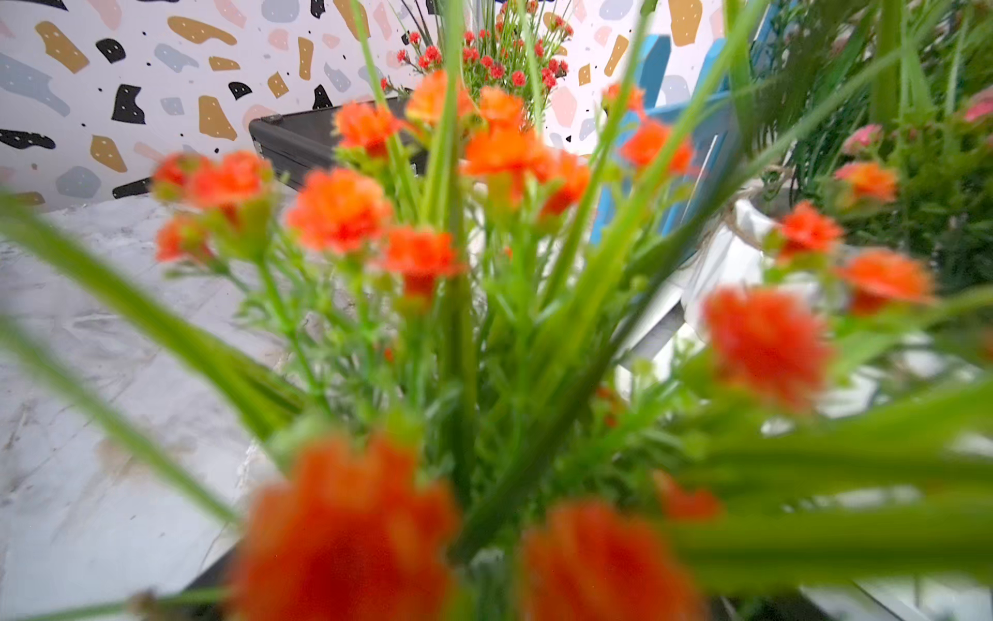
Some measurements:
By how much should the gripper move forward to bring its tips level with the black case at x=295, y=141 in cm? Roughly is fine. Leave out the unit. 35
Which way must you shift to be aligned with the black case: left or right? left
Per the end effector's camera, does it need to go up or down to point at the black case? up
